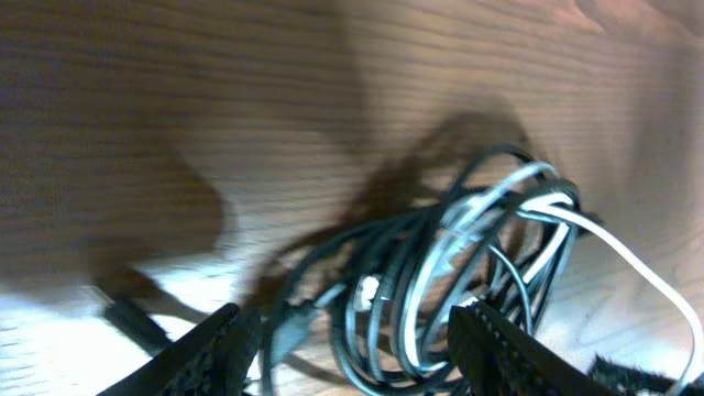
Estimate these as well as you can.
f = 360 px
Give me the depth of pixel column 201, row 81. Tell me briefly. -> Depth: 96 mm.
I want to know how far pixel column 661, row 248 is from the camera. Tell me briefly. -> 328 mm, roughly.
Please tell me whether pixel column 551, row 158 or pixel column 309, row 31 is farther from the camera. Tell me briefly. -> Pixel column 551, row 158 is further away.
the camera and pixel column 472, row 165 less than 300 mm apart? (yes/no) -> Yes.
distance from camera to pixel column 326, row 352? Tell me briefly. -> The camera is 146 mm from pixel column 326, row 352.
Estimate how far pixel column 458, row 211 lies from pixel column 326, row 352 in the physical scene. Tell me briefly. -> Somewhere around 79 mm.
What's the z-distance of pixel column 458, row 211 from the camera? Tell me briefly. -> It's roughly 142 mm from the lens.
